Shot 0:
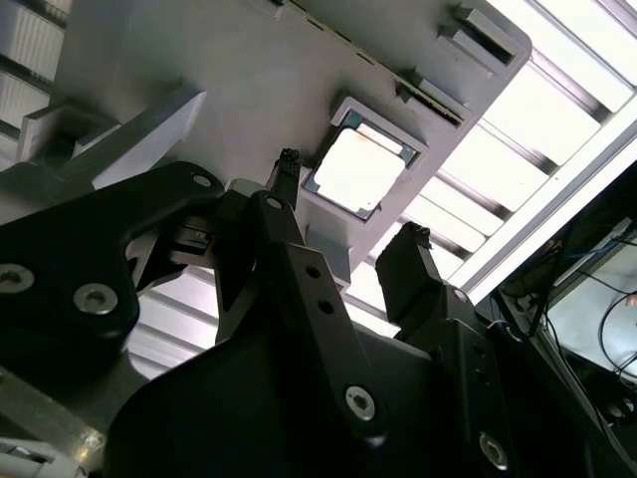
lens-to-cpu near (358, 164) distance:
228 millimetres
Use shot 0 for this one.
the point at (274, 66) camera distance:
214 millimetres
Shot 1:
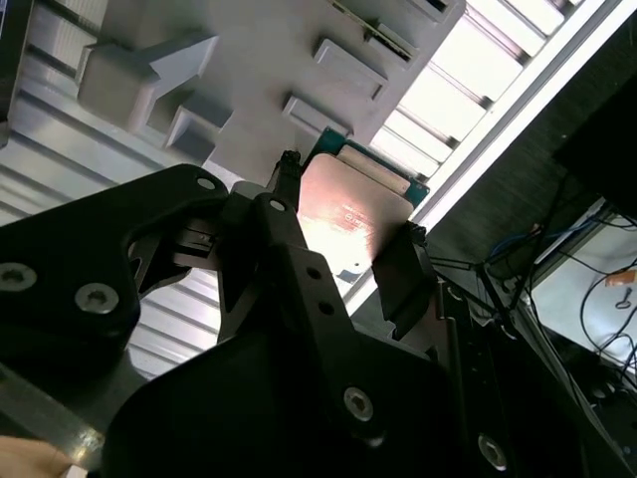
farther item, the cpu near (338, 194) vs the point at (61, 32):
The point at (61, 32)
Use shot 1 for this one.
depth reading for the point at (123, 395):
61 millimetres
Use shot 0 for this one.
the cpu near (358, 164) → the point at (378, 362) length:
162 millimetres
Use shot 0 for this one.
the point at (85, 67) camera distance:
217 millimetres
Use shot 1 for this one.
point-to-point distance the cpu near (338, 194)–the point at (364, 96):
193 millimetres
